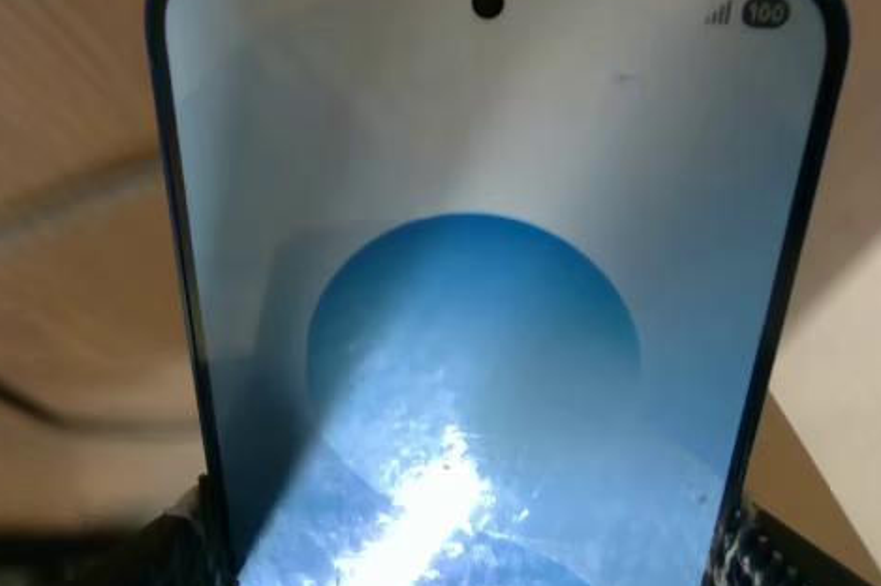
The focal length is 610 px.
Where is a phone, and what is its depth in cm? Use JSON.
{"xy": [493, 168], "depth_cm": 7.3}
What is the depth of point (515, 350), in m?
0.081
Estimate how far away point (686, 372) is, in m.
0.081
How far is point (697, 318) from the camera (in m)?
0.079
